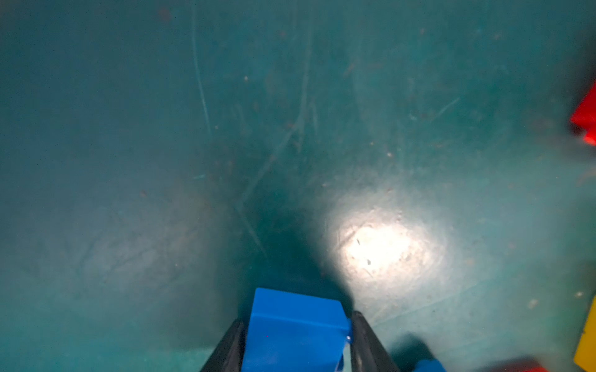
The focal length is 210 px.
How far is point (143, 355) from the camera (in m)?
0.101
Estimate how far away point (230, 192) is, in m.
0.080
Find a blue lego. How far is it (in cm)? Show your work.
Pixel: (299, 327)
Endpoints: (248, 329), (344, 345)
Span in the image = √((344 − 248)² + (345 − 329)²) = 97 px
True span ≈ 3.8 cm
Depth = focal length × true span / span in the image = 210 × 3.8 / 97 = 8.2 cm
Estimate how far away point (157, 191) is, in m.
0.080
